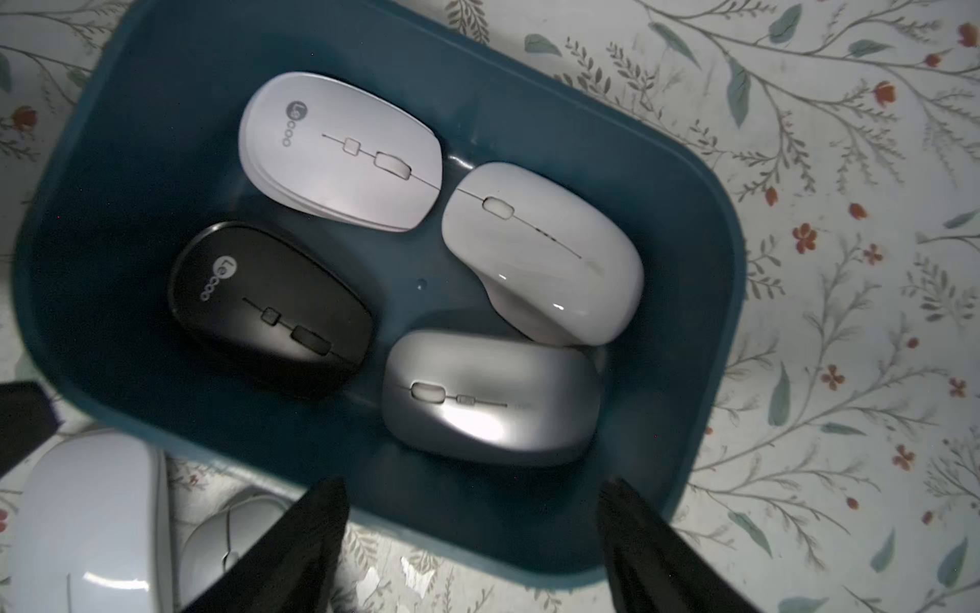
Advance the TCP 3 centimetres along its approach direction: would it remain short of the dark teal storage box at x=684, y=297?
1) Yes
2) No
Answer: 1)
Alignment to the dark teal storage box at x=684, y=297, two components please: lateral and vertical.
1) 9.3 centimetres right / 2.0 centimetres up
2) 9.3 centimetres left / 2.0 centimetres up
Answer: 1)
